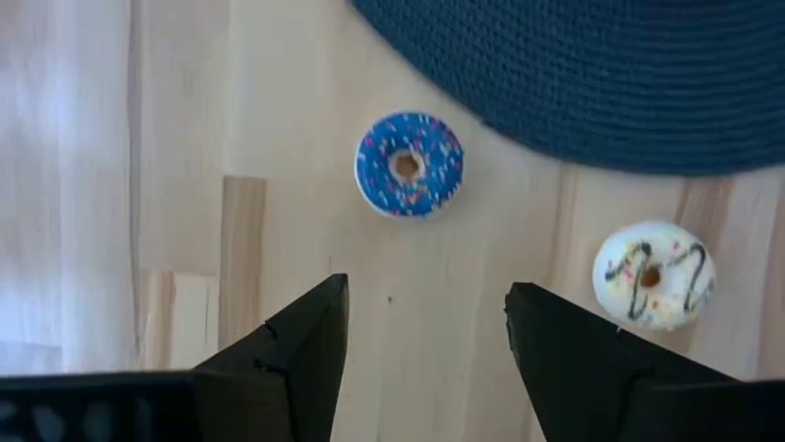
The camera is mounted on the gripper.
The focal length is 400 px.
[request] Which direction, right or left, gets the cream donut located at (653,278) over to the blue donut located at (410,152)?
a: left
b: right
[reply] a: left
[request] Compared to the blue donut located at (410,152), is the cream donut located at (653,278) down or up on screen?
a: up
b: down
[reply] b: down
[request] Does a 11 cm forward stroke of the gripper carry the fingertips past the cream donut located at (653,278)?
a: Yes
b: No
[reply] a: Yes
